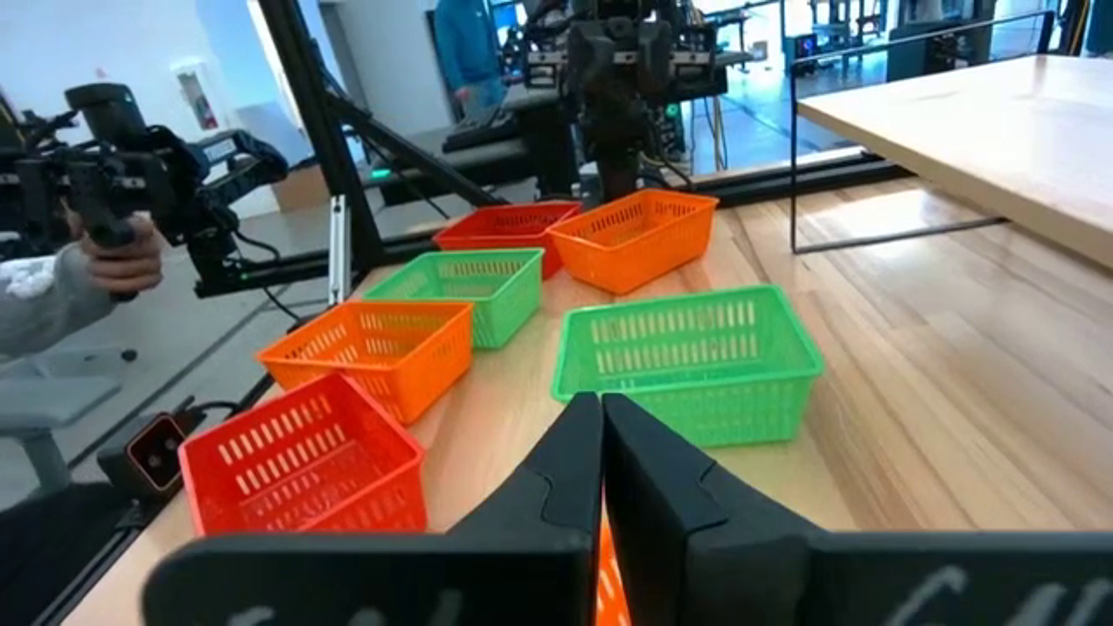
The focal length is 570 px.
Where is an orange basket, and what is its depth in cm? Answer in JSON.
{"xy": [616, 258], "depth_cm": 52.1}
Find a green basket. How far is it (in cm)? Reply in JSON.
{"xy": [708, 355], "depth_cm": 40.5}
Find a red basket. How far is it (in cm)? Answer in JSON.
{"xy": [493, 223], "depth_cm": 70.5}
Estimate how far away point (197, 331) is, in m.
2.868
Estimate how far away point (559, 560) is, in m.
0.035
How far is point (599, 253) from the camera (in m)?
0.533
